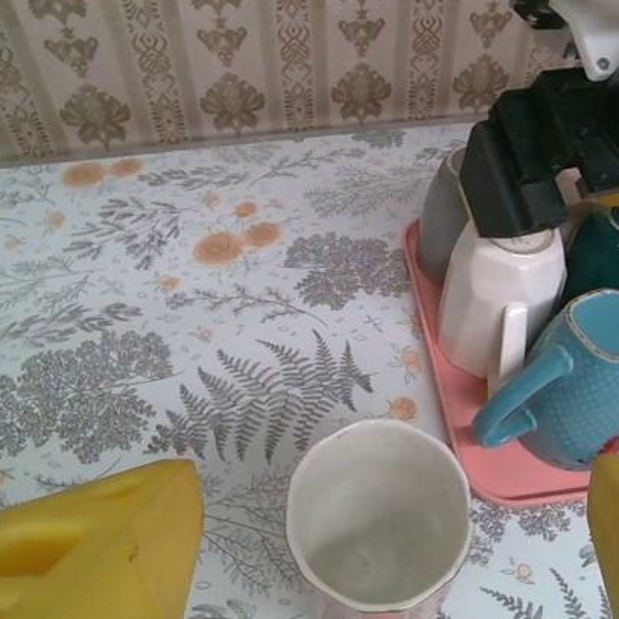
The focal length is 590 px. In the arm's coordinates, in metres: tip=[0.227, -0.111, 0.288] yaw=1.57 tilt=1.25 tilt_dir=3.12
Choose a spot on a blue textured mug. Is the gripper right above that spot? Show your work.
Blue textured mug: at (572, 403)
Where the gripper would land: below the picture
Error right in the picture ≈ 0.117 m
Error up in the picture ≈ 0.147 m
Picture right, in the arm's axes = (cos(yaw), sin(yaw)) = (cos(1.57), sin(1.57)) = (0.001, 1.000)
Picture up, in the arm's axes = (-sin(yaw), cos(yaw)) = (-1.000, 0.001)
Move = error right × picture right + error up × picture up = 0.117 × (0.001, 1.000) + 0.147 × (-1.000, 0.001) = (-0.147, 0.117) m
New position = tip + move = (0.227, -0.111) + (-0.147, 0.117) = (0.080, 0.006) m
Length of the move = √((-0.147)² + 0.117²) = 0.188 m
Lined up (within 0.02 m)? 0.188 ≥ 0.02, so no
